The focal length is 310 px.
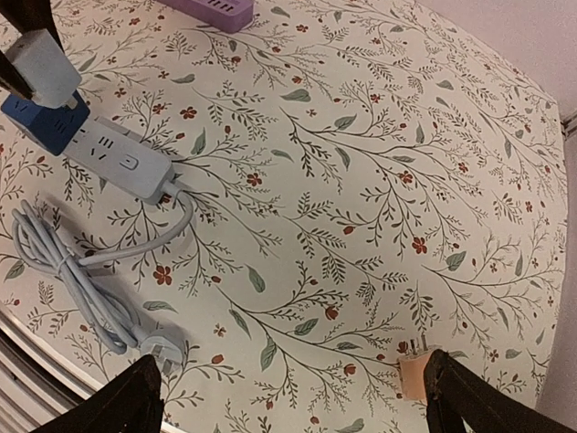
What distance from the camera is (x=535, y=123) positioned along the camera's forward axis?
15.77 inches

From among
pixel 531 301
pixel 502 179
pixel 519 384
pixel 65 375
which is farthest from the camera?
pixel 502 179

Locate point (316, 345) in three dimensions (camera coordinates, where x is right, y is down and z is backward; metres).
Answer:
(0.025, 0.114, -0.259)

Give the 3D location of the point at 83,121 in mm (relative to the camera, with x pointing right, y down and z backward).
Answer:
(-206, -95, -257)

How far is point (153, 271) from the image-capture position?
0.26 metres

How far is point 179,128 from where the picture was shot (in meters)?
0.30

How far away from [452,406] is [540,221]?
40.7cm

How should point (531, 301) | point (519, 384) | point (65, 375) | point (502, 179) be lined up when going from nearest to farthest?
point (65, 375)
point (519, 384)
point (531, 301)
point (502, 179)

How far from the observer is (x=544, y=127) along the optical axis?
40.5 cm

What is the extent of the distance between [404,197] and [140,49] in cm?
36.5

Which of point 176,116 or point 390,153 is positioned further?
point 390,153

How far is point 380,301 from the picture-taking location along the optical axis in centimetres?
27.8

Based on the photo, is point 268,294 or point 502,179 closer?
point 268,294

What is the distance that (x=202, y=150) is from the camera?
0.30 m

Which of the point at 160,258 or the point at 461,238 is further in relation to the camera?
the point at 461,238

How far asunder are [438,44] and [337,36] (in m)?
0.18

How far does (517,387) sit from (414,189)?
0.28m

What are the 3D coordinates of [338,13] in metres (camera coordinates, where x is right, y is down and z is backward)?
(0.074, -0.302, -0.392)

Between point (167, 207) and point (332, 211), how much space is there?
6.17 inches

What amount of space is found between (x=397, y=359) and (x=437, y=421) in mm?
206

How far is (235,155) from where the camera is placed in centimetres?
30.0

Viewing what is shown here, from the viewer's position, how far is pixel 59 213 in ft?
0.84

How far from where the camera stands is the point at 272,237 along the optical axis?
282 millimetres
